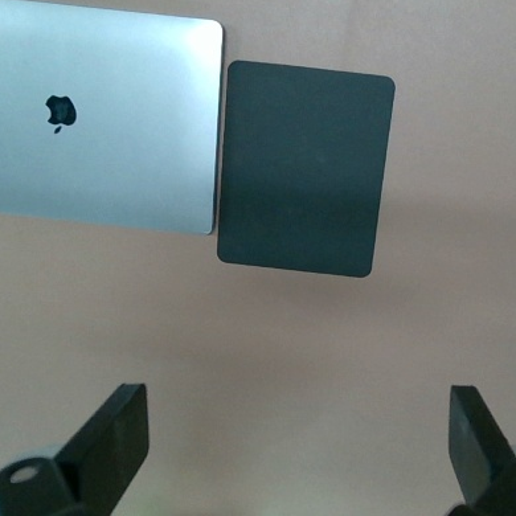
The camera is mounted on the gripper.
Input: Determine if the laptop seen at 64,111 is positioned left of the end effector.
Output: yes
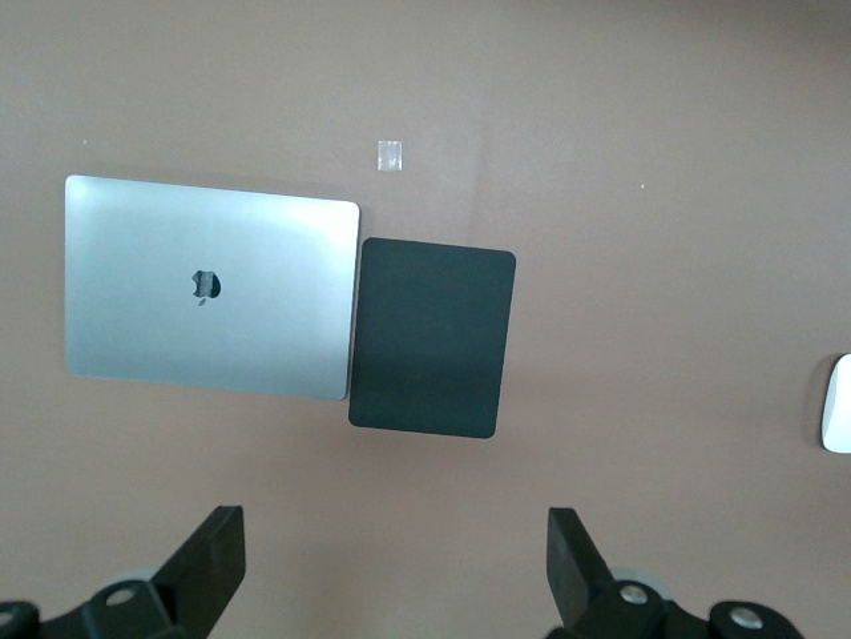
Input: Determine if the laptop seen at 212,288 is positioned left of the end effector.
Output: yes
